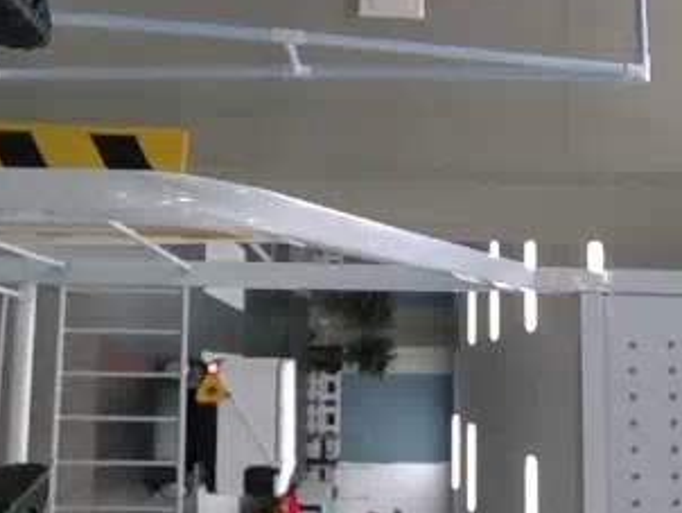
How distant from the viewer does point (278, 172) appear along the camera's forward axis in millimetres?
1613

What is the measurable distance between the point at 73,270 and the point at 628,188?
4.427 feet

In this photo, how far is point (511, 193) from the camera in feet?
5.603

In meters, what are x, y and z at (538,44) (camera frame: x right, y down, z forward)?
(0.365, -0.391, 1.611)

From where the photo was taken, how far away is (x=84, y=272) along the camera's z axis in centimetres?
54.7

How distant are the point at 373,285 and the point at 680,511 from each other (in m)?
0.233

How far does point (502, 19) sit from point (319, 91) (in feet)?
1.192

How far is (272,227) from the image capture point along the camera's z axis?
321mm

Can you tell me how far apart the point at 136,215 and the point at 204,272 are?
0.252m

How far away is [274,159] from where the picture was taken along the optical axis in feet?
5.258

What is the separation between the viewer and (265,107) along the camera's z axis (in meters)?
1.615

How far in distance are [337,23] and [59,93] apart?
519 mm

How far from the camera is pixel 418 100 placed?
1.605m

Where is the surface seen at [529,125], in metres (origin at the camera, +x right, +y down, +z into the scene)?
(0.343, -0.237, 1.590)

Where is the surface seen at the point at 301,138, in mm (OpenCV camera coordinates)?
(-68, -211, 1604)

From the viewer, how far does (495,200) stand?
1.782 metres

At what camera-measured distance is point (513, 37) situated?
161.4 centimetres
